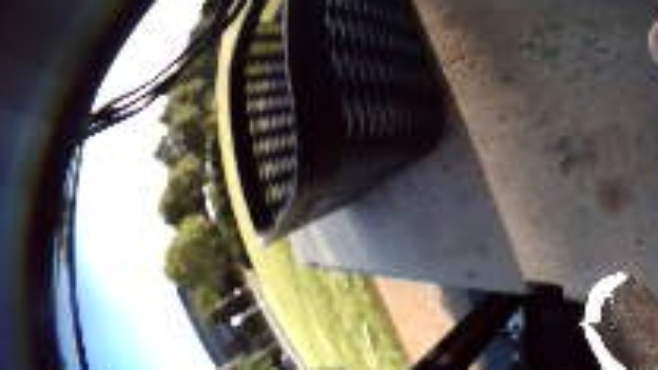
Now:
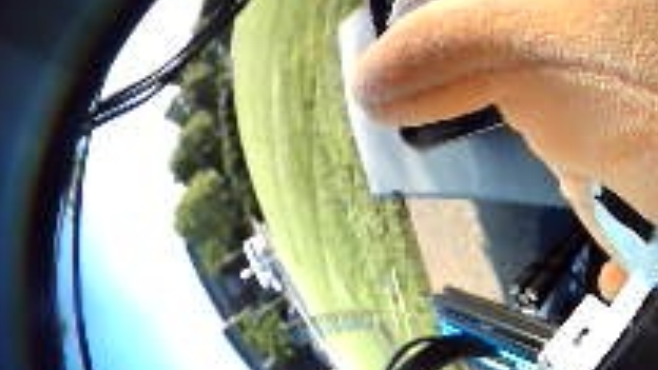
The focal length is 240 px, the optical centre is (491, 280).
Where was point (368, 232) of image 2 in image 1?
[336, 284]
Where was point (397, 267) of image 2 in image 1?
[367, 320]
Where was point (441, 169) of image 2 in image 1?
[336, 241]
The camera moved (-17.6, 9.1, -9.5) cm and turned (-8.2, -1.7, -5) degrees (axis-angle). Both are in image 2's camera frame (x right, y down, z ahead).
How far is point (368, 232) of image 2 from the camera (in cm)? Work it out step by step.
Match in image 1: (336, 284)
Lens distortion: too large to triangulate
Depth ≈ 205.7 cm
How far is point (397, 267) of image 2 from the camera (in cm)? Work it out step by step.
Match in image 1: (367, 320)
Lens distortion: too large to triangulate
Depth ≈ 205.1 cm
